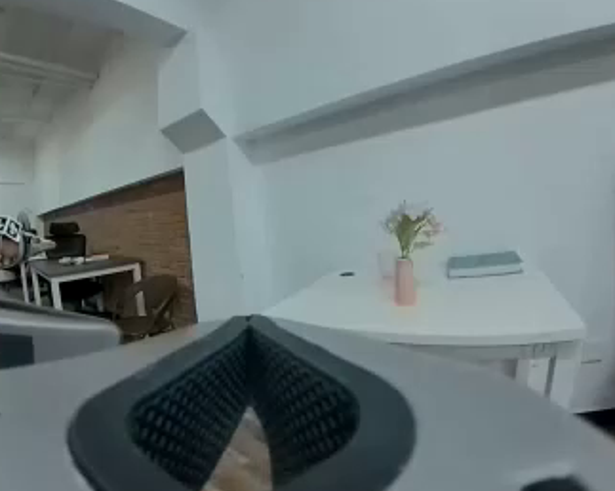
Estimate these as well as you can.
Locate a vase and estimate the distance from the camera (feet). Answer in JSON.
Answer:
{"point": [406, 282], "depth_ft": 3}
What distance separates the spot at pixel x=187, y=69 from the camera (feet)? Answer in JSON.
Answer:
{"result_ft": 4}
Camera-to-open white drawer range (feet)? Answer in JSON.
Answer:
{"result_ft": null}
